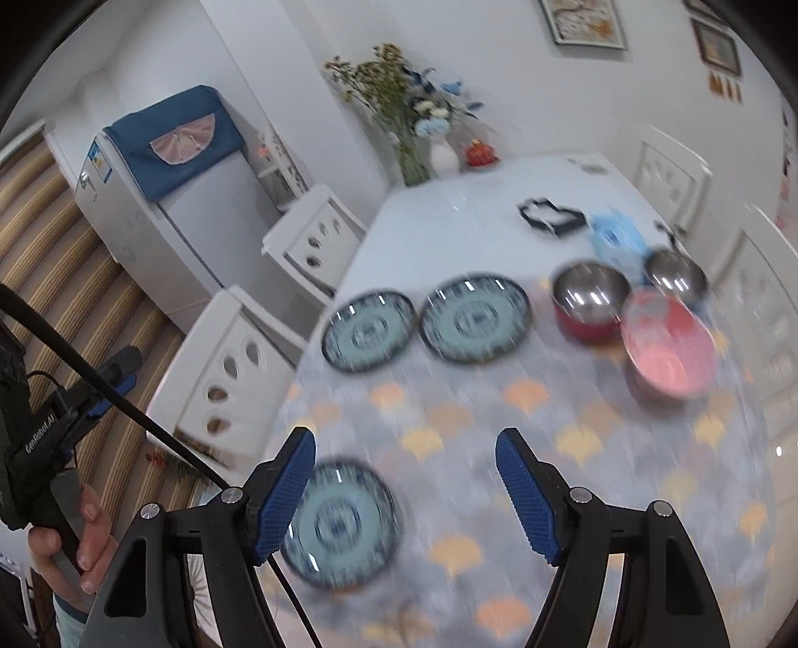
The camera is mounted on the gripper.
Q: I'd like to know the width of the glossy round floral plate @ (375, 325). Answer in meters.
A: 0.176 metres
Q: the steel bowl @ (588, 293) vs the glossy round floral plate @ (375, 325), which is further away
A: the glossy round floral plate
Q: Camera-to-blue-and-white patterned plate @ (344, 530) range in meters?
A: 0.331 metres
